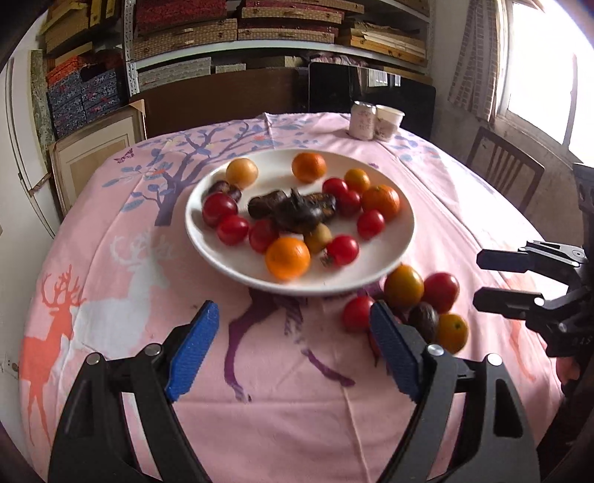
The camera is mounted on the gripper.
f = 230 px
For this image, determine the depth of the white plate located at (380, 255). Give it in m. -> I'd estimate 0.215 m.
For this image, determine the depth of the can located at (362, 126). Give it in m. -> I'd estimate 0.476 m.
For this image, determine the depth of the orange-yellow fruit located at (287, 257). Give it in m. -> I'd estimate 0.179 m.
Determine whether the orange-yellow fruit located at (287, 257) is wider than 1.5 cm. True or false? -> true
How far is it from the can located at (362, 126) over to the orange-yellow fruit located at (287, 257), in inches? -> My estimate is 17.7 in.
